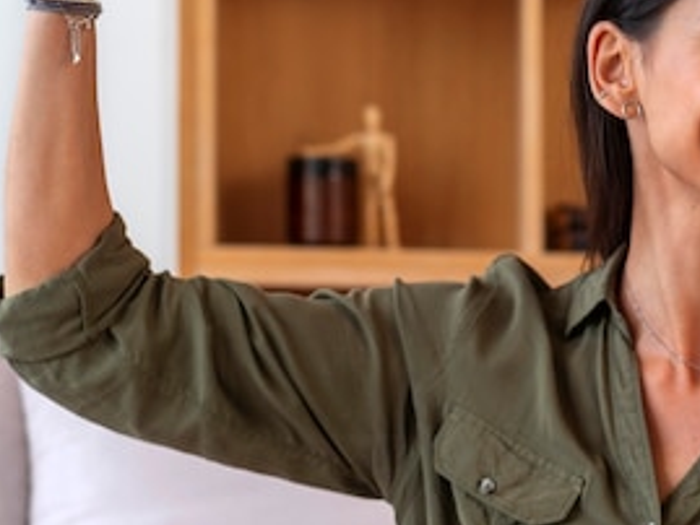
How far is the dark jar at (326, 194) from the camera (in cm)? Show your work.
Edges: (322, 155), (322, 245)
Actual size: about 13.0 cm
Size in pixels = 245 - 155 = 90 px
Focal length: about 2250 px
Distance from the camera = focal length * actual size / size in pixels = 2250 * 13.0 / 90 = 325.0 cm
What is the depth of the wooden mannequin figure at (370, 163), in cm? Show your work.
Edges: (334, 139), (400, 245)
Actual size: about 18.5 cm
Size in pixels = sqrt((400 - 334)^2 + (245 - 139)^2) = 125 px
Distance from the camera = focal length * actual size / size in pixels = 2250 * 18.5 / 125 = 333.0 cm
